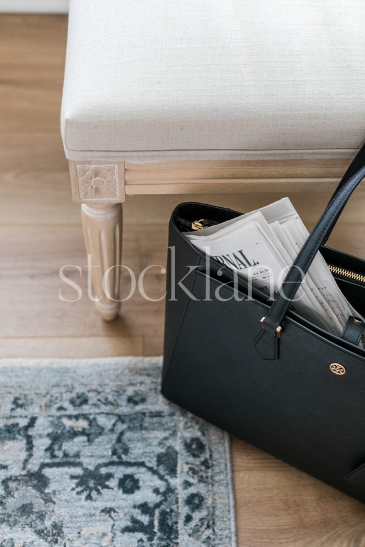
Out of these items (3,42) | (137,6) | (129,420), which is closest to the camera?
(137,6)

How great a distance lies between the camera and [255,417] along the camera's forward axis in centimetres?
67

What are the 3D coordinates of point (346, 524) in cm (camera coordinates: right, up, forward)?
(21, -32, 68)

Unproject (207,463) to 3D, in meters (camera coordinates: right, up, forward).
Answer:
(0.03, -0.26, 0.72)

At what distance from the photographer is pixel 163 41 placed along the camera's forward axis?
579 millimetres

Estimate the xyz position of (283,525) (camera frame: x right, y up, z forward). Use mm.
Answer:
(130, -323, 683)

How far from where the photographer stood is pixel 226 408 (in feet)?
2.25

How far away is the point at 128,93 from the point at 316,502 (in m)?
0.56

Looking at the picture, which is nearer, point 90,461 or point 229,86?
point 229,86

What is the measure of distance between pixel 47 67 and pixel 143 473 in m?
0.89

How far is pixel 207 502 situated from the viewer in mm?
689

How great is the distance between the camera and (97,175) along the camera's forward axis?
602mm

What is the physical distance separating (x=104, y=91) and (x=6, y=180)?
0.51 meters

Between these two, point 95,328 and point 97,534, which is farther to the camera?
point 95,328

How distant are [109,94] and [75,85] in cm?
4

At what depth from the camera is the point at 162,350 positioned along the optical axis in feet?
2.70

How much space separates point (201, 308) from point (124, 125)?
0.69 ft

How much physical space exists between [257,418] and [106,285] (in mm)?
273

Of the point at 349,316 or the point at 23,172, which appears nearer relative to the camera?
the point at 349,316

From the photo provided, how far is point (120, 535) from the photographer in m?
0.66

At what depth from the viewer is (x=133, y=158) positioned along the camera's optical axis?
59cm

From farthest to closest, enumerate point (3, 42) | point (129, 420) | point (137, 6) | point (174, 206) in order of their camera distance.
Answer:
1. point (3, 42)
2. point (174, 206)
3. point (129, 420)
4. point (137, 6)

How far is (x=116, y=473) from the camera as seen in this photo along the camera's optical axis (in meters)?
0.70
